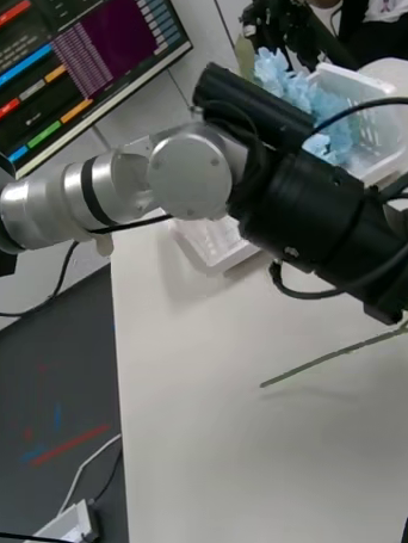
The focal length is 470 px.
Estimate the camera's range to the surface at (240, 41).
78.6cm
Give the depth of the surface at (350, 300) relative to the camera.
57.1cm
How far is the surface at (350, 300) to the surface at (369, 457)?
20.5cm
